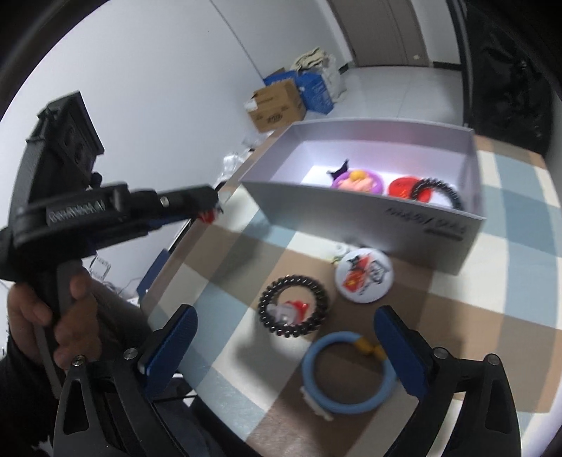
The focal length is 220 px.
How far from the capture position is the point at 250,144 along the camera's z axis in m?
1.096

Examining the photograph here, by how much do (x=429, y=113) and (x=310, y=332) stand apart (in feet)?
4.310

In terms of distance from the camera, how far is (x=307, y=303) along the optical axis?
0.157 meters

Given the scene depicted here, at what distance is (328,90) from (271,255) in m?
1.420

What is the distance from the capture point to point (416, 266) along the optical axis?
5.31 inches

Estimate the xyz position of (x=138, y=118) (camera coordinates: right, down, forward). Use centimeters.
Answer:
(-63.6, -54.0, 65.0)

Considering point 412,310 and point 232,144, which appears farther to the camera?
point 232,144

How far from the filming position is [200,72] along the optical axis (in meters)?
0.759

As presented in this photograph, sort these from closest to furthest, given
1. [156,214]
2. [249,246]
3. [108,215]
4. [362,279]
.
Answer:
[108,215]
[156,214]
[362,279]
[249,246]

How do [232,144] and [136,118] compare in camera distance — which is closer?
[136,118]

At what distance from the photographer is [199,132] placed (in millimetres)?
898

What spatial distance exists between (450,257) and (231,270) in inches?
7.31

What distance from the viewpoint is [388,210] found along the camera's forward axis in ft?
0.361

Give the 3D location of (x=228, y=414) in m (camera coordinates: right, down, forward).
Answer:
(-0.044, 0.130, 0.123)

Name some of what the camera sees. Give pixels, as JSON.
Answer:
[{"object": "blue bangle", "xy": [348, 376]}]

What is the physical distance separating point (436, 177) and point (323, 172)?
0.124 metres

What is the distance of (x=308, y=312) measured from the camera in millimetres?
152

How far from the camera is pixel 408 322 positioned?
11.7 centimetres
